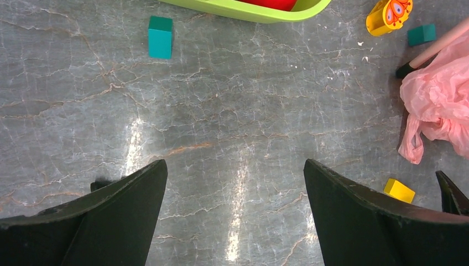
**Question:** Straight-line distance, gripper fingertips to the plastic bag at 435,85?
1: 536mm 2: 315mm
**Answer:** 2

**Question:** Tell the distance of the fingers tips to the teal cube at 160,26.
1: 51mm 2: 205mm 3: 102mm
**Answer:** 2

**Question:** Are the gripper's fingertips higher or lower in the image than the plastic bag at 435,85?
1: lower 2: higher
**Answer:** 1

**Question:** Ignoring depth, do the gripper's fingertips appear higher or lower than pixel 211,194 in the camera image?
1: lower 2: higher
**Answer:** 2

